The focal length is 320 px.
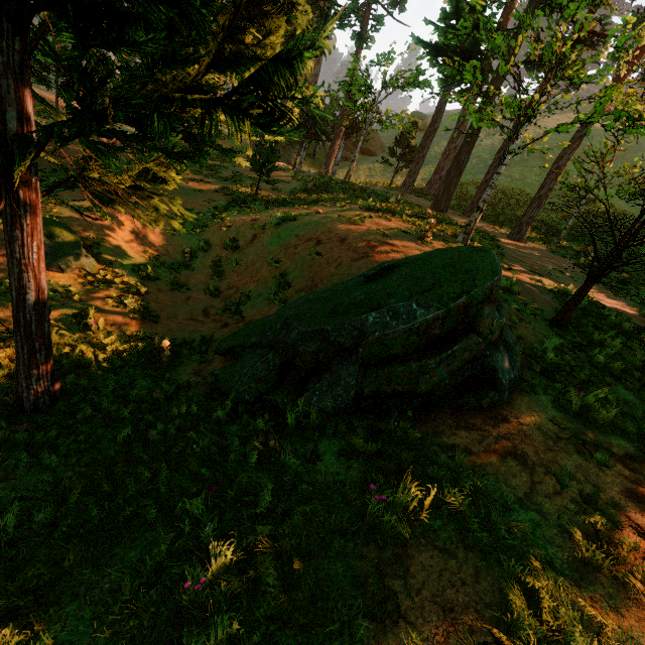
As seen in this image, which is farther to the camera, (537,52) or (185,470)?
(537,52)

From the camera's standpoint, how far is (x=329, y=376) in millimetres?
4812

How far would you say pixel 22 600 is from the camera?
309cm

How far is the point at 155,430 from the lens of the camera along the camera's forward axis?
5.42 m

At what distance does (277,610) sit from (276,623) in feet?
0.31

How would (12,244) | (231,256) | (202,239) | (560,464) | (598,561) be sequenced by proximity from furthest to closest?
(202,239), (231,256), (12,244), (560,464), (598,561)

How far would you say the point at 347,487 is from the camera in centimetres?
375

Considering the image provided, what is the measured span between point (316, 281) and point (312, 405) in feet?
17.4

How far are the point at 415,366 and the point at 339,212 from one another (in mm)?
10020

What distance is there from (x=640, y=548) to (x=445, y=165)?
29654 mm

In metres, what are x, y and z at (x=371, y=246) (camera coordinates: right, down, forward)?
(1.50, -2.34, 9.92)

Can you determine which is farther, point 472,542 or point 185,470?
point 185,470

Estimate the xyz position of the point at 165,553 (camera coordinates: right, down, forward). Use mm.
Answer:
(-1606, 2370, 3305)

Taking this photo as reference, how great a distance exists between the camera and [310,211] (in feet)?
48.1

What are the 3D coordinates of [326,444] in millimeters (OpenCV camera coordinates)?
(49, 1695, 4465)

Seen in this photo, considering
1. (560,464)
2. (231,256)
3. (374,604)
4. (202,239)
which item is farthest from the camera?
(202,239)

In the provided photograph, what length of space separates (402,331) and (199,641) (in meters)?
3.57

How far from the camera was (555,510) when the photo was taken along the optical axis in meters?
3.65

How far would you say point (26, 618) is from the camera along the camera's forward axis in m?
2.87

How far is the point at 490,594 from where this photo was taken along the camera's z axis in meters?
2.97

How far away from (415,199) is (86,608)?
79.7 ft

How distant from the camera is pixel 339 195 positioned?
20.0m

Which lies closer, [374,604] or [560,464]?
[374,604]
